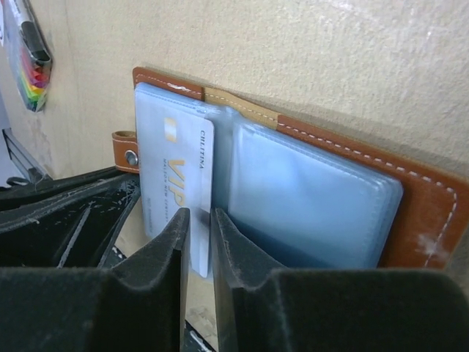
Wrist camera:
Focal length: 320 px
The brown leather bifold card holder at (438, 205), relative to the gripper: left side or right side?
Right
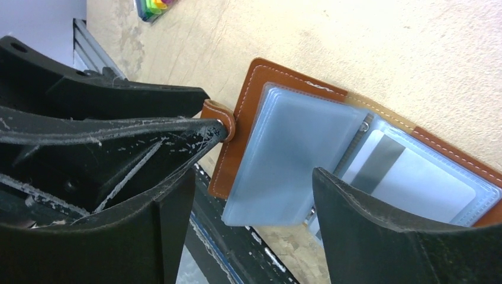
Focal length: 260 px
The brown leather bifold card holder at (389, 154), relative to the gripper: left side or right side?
Right
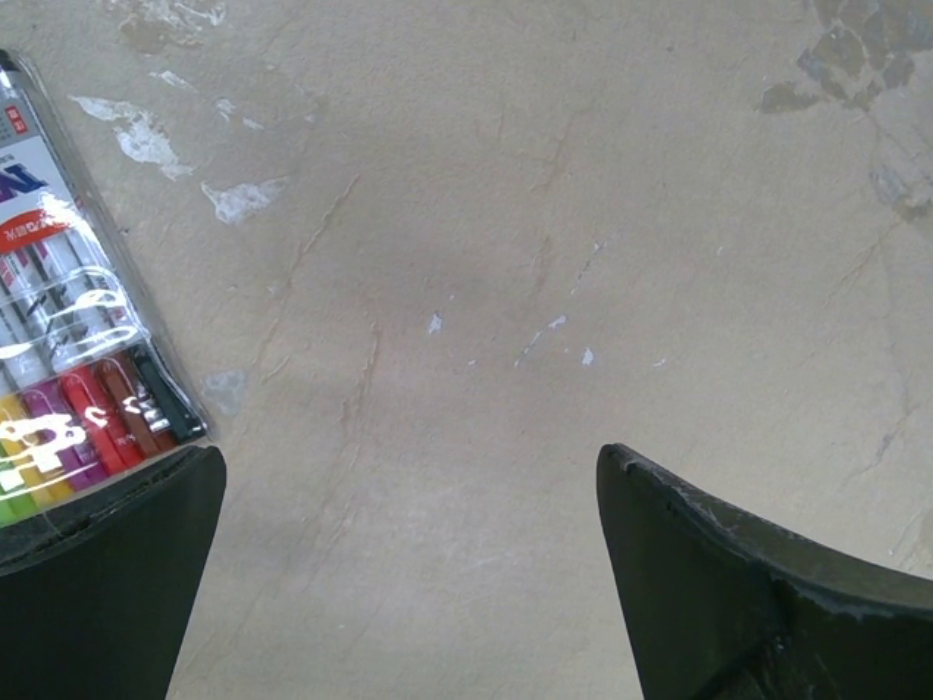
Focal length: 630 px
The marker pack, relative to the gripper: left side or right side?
Left
